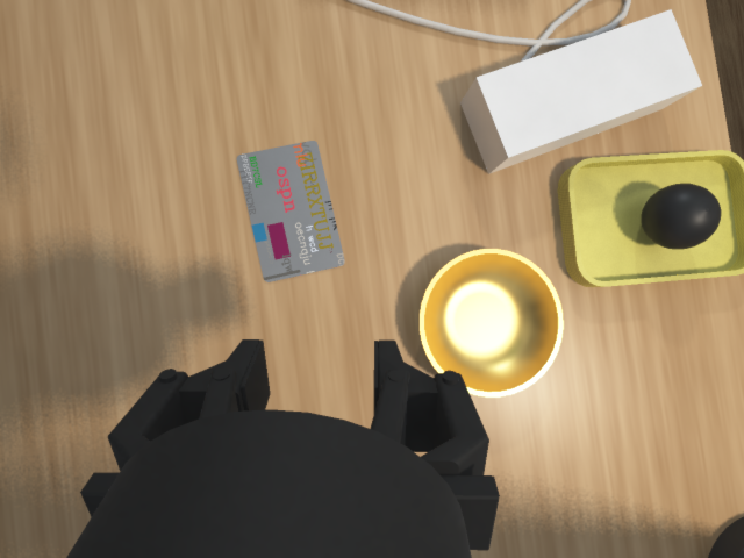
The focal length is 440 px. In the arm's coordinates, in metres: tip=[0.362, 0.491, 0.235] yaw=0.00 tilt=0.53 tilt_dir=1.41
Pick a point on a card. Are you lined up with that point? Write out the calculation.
Card: at (291, 210)
Where the gripper would land: (327, 336)
Offset right in the picture: about -0.024 m
Offset up in the picture: about 0.082 m
Picture right, in the arm's axes = (cos(yaw), sin(yaw)) = (cos(0.00), sin(0.00)) = (1.000, 0.000)
Picture up, in the arm's axes = (-sin(yaw), cos(yaw)) = (0.000, 1.000)
Move = offset right * picture right + offset up * picture up = -0.024 * (1.000, 0.000) + 0.082 * (0.000, 1.000) = (-0.024, 0.082) m
Target = tip + move = (0.362, 0.491) + (-0.024, 0.082) = (0.338, 0.573) m
Length of the move = sqrt((-0.024)^2 + 0.082^2) = 0.085 m
Lined up (within 0.02 m)? 0.085 >= 0.02, so no
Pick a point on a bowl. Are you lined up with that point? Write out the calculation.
Bowl: at (492, 321)
Where the gripper would land: (327, 336)
Offset right in the picture: about 0.110 m
Offset up in the picture: about 0.010 m
Picture right, in the arm's axes = (cos(yaw), sin(yaw)) = (cos(0.00), sin(0.00)) = (1.000, 0.000)
Picture up, in the arm's axes = (-sin(yaw), cos(yaw)) = (0.000, 1.000)
Move = offset right * picture right + offset up * picture up = 0.110 * (1.000, 0.000) + 0.010 * (0.000, 1.000) = (0.110, 0.010) m
Target = tip + move = (0.362, 0.491) + (0.110, 0.010) = (0.472, 0.501) m
Length of the move = sqrt(0.110^2 + 0.010^2) = 0.110 m
Lined up (within 0.02 m)? 0.110 >= 0.02, so no
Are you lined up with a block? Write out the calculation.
Block: at (578, 91)
Where the gripper would land: (327, 336)
Offset right in the picture: about 0.156 m
Offset up in the picture: about 0.154 m
Picture right, in the arm's axes = (cos(yaw), sin(yaw)) = (cos(0.00), sin(0.00)) = (1.000, 0.000)
Picture up, in the arm's axes = (-sin(yaw), cos(yaw)) = (0.000, 1.000)
Move = offset right * picture right + offset up * picture up = 0.156 * (1.000, 0.000) + 0.154 * (0.000, 1.000) = (0.156, 0.154) m
Target = tip + move = (0.362, 0.491) + (0.156, 0.154) = (0.518, 0.645) m
Length of the move = sqrt(0.156^2 + 0.154^2) = 0.219 m
Lined up (within 0.02 m)? 0.219 >= 0.02, so no
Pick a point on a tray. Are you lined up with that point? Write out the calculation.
Tray: at (617, 230)
Where the gripper would land: (327, 336)
Offset right in the picture: about 0.201 m
Offset up in the picture: about 0.073 m
Picture right, in the arm's axes = (cos(yaw), sin(yaw)) = (cos(0.00), sin(0.00)) = (1.000, 0.000)
Picture up, in the arm's axes = (-sin(yaw), cos(yaw)) = (0.000, 1.000)
Move = offset right * picture right + offset up * picture up = 0.201 * (1.000, 0.000) + 0.073 * (0.000, 1.000) = (0.201, 0.073) m
Target = tip + move = (0.362, 0.491) + (0.201, 0.073) = (0.563, 0.564) m
Length of the move = sqrt(0.201^2 + 0.073^2) = 0.214 m
Lined up (within 0.02 m)? 0.214 >= 0.02, so no
